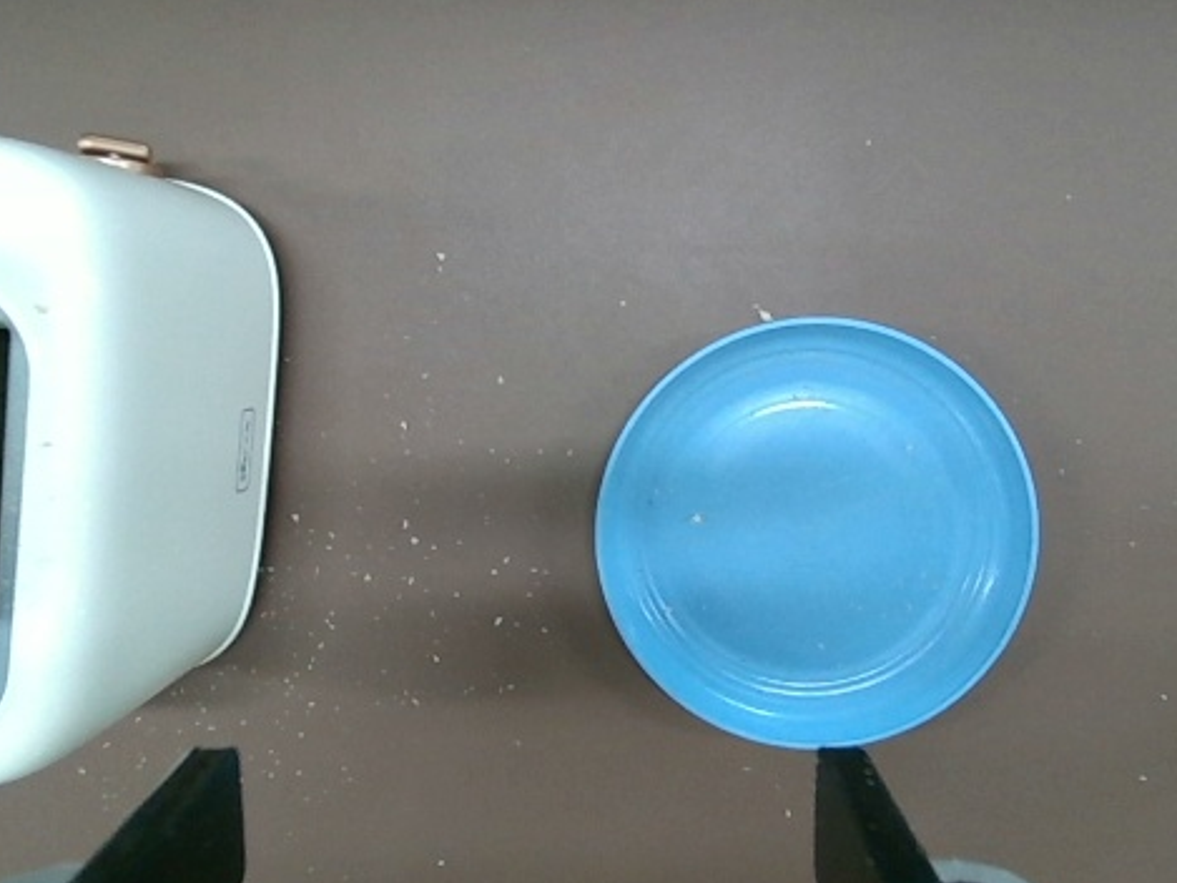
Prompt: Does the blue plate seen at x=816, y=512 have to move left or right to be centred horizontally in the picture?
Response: left

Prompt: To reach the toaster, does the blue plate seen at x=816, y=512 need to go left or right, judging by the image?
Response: left

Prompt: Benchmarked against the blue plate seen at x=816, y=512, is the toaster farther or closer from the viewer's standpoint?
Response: closer

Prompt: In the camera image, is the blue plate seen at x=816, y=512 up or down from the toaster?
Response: down

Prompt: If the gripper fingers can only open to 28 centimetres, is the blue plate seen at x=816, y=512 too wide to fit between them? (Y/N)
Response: N

